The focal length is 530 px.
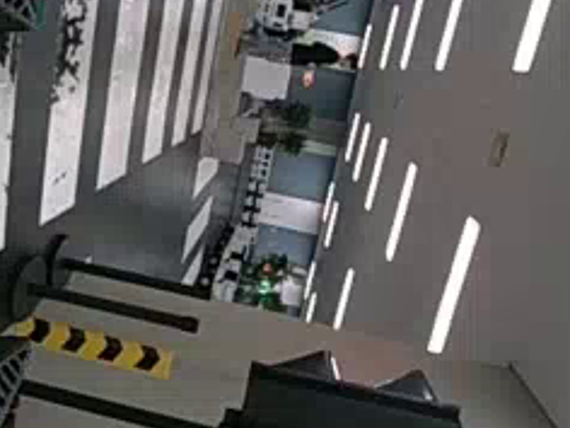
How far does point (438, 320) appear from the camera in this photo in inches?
181.25

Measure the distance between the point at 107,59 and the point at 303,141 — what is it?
1232.6 cm

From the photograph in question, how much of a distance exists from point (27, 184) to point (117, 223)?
149.6 centimetres

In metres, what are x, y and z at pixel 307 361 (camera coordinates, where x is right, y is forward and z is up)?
(0.082, 2.072, -0.566)

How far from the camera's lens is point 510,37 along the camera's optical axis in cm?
439.3

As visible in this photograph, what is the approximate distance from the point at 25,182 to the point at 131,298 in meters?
1.168

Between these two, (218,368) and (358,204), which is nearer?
(218,368)

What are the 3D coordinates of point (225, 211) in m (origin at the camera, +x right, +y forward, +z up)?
(-1.309, 11.384, 0.059)

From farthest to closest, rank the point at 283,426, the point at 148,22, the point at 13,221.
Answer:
the point at 148,22
the point at 13,221
the point at 283,426

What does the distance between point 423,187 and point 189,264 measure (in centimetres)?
368.9

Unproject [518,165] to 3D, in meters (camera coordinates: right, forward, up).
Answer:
(1.589, 3.765, 0.339)

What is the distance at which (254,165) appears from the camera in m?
15.391

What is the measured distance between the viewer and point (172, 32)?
13.715 ft

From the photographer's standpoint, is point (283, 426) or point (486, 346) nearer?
point (283, 426)

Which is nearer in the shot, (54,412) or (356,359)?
(54,412)

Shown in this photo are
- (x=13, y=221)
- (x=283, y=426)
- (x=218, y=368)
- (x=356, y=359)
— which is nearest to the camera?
(x=283, y=426)

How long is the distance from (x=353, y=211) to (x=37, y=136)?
325.77 inches

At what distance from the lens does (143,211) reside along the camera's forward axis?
14.845 feet

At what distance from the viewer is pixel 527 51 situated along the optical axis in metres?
3.910

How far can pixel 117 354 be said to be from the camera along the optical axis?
2.508 meters

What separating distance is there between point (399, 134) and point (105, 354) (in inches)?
242.97

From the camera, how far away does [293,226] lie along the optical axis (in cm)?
1577.7

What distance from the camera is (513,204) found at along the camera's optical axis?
3.730m
